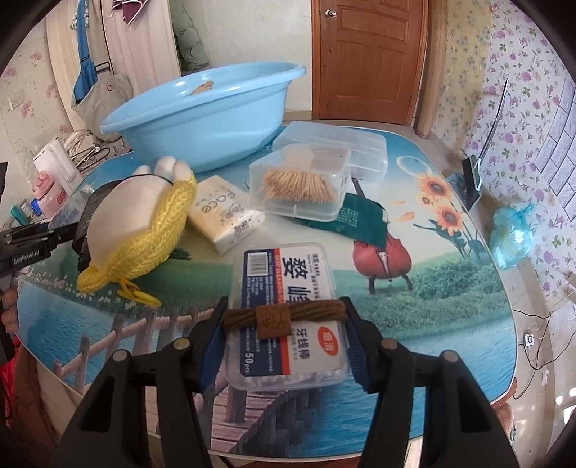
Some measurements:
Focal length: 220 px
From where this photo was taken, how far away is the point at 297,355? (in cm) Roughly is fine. 8 centimeters
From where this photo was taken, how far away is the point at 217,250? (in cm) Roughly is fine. 15 centimeters
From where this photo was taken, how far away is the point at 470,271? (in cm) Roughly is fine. 13 centimeters
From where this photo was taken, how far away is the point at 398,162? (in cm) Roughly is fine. 22 centimeters
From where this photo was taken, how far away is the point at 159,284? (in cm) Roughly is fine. 14 centimeters
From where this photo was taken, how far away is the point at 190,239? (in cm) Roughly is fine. 16 centimeters
